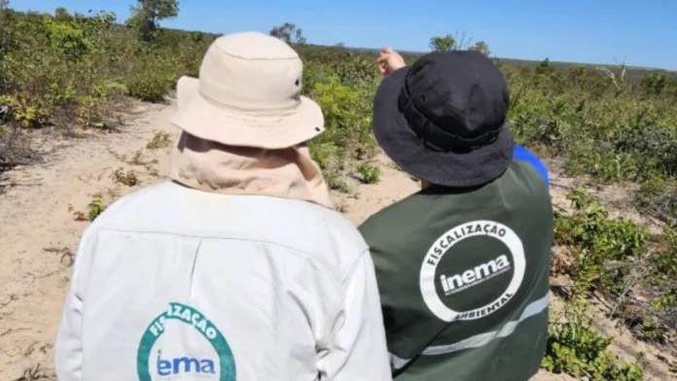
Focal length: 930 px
How much is the distance from the beige bucket hat at pixel x=249, y=94 to the hat brim at pixel x=245, y=121? I need it in m. Return JSON. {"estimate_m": 0.06}
Can you tell how far the surface at x=486, y=96 is from the camera? I need it in m. Return JSON. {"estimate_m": 2.03}
Compute the depth of the black bucket hat at pixel x=445, y=119 in camera coordinates. I need it in m. Return JSON. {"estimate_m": 2.03}
please estimate depth for the surface at x=231, y=223
I need it in m. Return JSON. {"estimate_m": 1.80}
Quick one: depth of the beige bucket hat at pixel x=249, y=94? I need it in m. Return JSON. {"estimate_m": 1.84}
Please determine how far apart the surface at x=304, y=309 and the circular logo patch at pixel x=473, y=272 are. I need it in m. Return JSON. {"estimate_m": 0.47}
